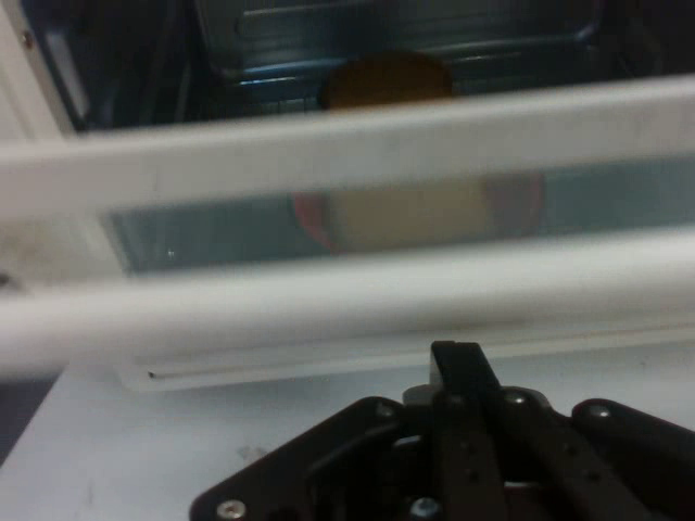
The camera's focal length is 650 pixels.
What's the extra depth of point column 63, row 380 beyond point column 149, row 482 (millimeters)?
66

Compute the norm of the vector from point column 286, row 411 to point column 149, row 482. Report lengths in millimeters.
89

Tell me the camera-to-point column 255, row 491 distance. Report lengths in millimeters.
106

